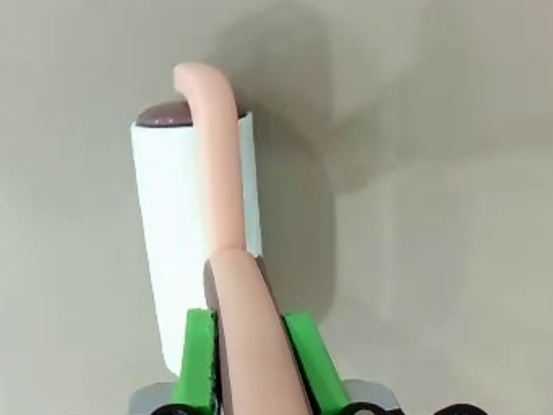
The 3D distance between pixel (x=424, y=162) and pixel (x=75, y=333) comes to 207 mm.
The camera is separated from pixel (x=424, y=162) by 211 mm.
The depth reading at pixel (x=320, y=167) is 226 mm.
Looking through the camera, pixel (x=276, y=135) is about 228 mm away.
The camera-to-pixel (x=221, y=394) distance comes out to 125 mm.
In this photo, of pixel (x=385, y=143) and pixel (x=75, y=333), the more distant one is pixel (x=75, y=333).
